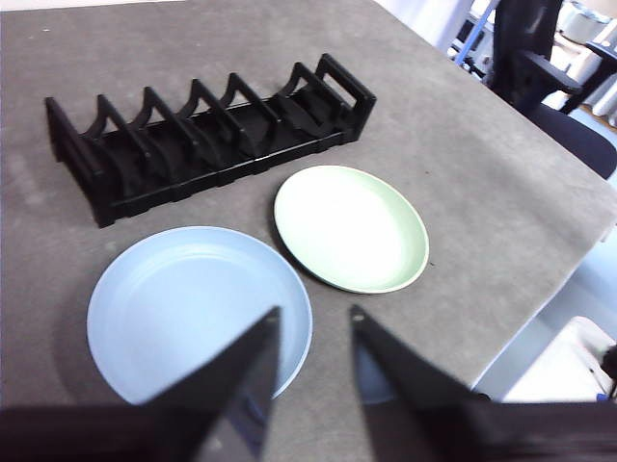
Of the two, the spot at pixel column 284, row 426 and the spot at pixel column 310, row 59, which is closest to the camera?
the spot at pixel column 284, row 426
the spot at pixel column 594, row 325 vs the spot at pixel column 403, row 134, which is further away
the spot at pixel column 403, row 134
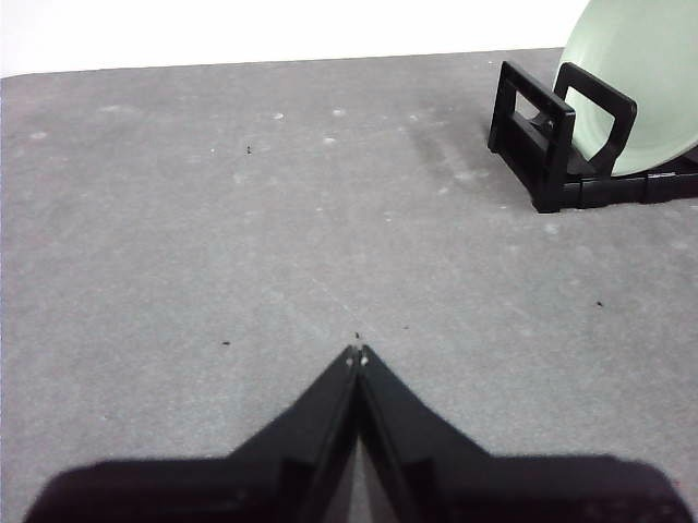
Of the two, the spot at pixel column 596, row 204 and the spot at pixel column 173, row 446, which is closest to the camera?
the spot at pixel column 173, row 446
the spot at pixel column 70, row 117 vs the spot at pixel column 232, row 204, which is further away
the spot at pixel column 70, row 117
